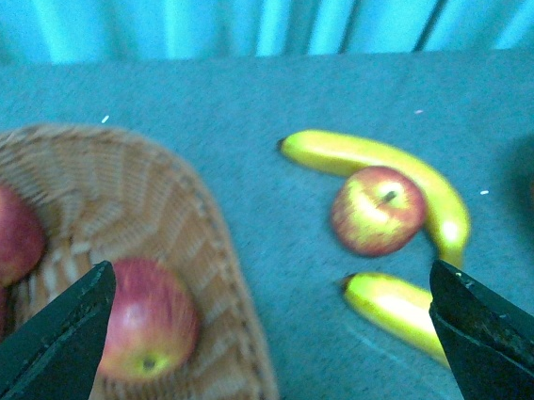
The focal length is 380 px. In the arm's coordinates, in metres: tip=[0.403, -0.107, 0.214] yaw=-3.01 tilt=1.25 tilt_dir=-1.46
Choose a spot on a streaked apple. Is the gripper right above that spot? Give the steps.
Streaked apple: pixel (380, 208)
Where the gripper would land: (228, 395)
Error right in the picture ≈ 0.109 m
Error up in the picture ≈ 0.124 m
Picture right, in the arm's axes = (cos(yaw), sin(yaw)) = (cos(-3.01), sin(-3.01)) = (-0.991, -0.131)
Picture up, in the arm's axes = (-sin(yaw), cos(yaw)) = (0.131, -0.991)
Move = error right × picture right + error up × picture up = 0.109 × (-0.991, -0.131) + 0.124 × (0.131, -0.991) = (-0.092, -0.137) m
Target = tip + move = (0.403, -0.107) + (-0.092, -0.137) = (0.311, -0.244) m
Length of the move = √((-0.092)² + (-0.137)²) = 0.165 m
Lined up (within 0.02 m)? 0.165 ≥ 0.02, so no
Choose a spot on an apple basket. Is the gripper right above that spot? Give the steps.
Apple basket: pixel (112, 196)
Where the gripper would land: (228, 395)
Error right in the picture ≈ -0.099 m
Error up in the picture ≈ 0.155 m
Picture right, in the arm's axes = (cos(yaw), sin(yaw)) = (cos(-3.01), sin(-3.01)) = (-0.991, -0.131)
Picture up, in the arm's axes = (-sin(yaw), cos(yaw)) = (0.131, -0.991)
Move = error right × picture right + error up × picture up = -0.099 × (-0.991, -0.131) + 0.155 × (0.131, -0.991) = (0.118, -0.141) m
Target = tip + move = (0.403, -0.107) + (0.118, -0.141) = (0.521, -0.248) m
Length of the move = √(0.118² + (-0.141)²) = 0.184 m
Lined up (within 0.02 m)? 0.184 ≥ 0.02, so no
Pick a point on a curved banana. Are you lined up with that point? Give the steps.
Curved banana: pixel (395, 304)
Where the gripper would land: (228, 395)
Error right in the picture ≈ 0.116 m
Error up in the picture ≈ 0.062 m
Picture right, in the arm's axes = (cos(yaw), sin(yaw)) = (cos(-3.01), sin(-3.01)) = (-0.991, -0.131)
Picture up, in the arm's axes = (-sin(yaw), cos(yaw)) = (0.131, -0.991)
Move = error right × picture right + error up × picture up = 0.116 × (-0.991, -0.131) + 0.062 × (0.131, -0.991) = (-0.107, -0.077) m
Target = tip + move = (0.403, -0.107) + (-0.107, -0.077) = (0.296, -0.184) m
Length of the move = √((-0.107)² + (-0.077)²) = 0.132 m
Lined up (within 0.02 m)? 0.132 ≥ 0.02, so no
